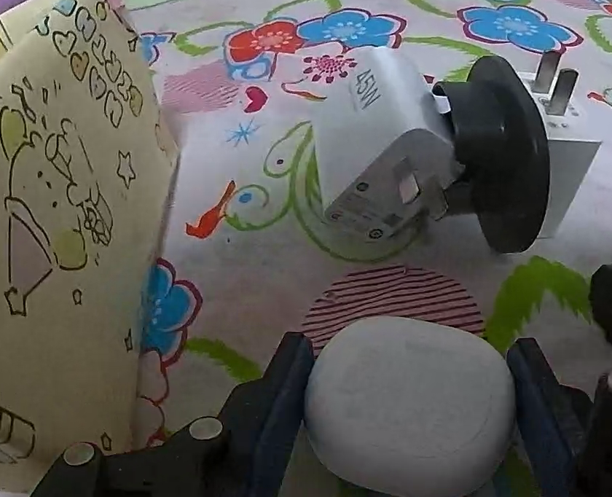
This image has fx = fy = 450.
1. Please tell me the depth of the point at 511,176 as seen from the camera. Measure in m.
0.116 m
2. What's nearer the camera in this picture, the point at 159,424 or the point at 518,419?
the point at 518,419
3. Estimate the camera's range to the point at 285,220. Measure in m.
0.168 m
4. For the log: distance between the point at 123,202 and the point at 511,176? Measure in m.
0.122 m
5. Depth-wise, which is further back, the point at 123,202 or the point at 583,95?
the point at 583,95
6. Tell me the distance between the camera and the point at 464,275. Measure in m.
0.138 m
